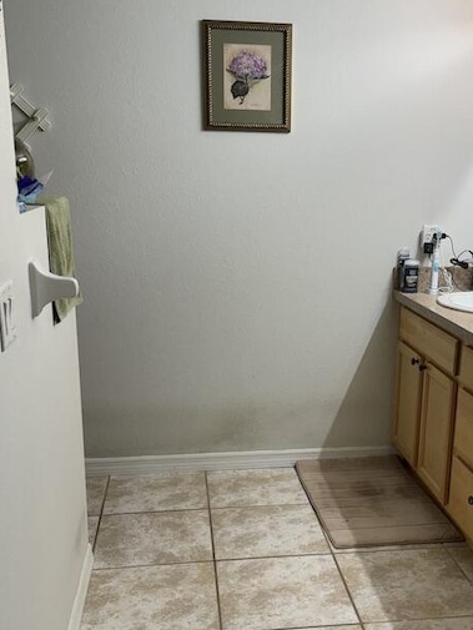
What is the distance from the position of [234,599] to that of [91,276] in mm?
1551

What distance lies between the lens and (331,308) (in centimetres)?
335

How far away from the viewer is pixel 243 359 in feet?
11.0

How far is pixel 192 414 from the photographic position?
338 cm

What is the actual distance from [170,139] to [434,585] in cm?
206

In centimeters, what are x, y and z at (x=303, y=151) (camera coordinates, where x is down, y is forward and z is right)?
(-70, 321, 30)

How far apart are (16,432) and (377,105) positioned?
2.32 metres

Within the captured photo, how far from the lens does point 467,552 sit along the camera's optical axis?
2584mm

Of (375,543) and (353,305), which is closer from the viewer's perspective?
(375,543)

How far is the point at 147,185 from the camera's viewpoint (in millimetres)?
3175

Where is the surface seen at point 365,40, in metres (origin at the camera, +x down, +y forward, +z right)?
(-1.15, 3.15, 0.55)

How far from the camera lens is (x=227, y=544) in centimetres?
268

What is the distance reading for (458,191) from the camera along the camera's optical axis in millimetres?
3285

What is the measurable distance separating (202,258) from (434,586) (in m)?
1.69

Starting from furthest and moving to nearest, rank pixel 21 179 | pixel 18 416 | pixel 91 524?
pixel 91 524 > pixel 21 179 > pixel 18 416

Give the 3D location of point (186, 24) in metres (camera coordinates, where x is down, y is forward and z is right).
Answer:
(-1.16, 3.08, -0.19)

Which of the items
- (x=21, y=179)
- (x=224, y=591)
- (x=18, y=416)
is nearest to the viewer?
(x=18, y=416)

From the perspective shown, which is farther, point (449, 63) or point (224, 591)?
point (449, 63)

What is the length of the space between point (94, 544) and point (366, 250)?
1.72 metres

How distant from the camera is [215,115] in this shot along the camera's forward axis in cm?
314

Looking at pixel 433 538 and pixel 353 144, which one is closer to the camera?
pixel 433 538

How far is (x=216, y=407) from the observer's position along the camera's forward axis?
133 inches

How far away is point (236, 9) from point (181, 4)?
0.22 m
